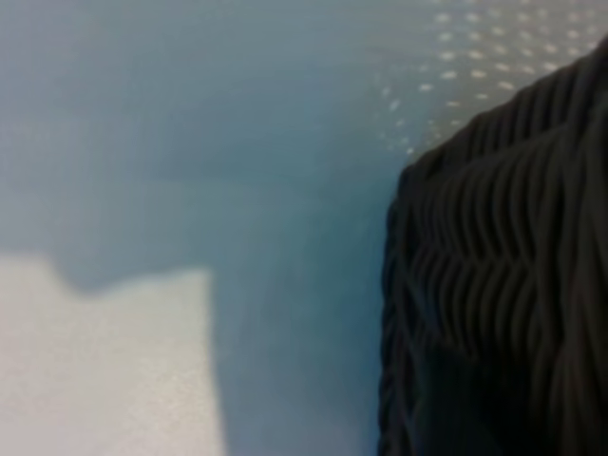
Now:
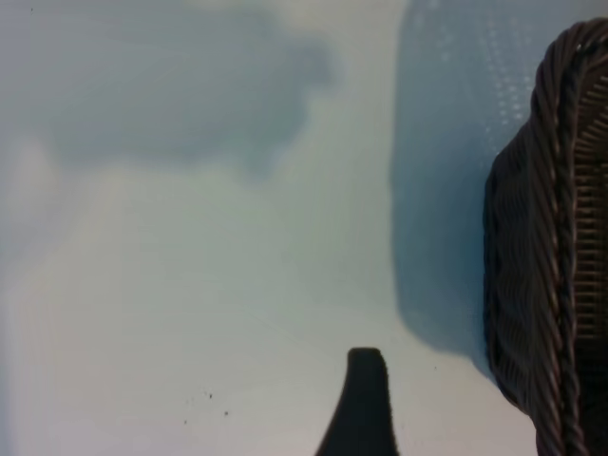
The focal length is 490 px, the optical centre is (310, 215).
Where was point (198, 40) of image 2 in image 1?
out of view
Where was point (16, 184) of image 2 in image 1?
out of view
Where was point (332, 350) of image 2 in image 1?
out of view
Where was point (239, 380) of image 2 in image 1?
out of view
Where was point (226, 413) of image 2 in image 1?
out of view
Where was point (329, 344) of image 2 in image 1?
out of view
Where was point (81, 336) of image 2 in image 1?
out of view
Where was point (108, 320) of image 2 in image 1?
out of view
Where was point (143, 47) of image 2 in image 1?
out of view
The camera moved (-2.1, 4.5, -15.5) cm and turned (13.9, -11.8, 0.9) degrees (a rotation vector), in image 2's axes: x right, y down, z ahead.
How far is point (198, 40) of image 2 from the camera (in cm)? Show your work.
In image 1: out of view, so can't triangulate
Estimated depth ≈ 29.3 cm
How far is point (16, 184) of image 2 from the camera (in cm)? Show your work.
In image 1: out of view, so can't triangulate
Estimated depth ≈ 26.8 cm
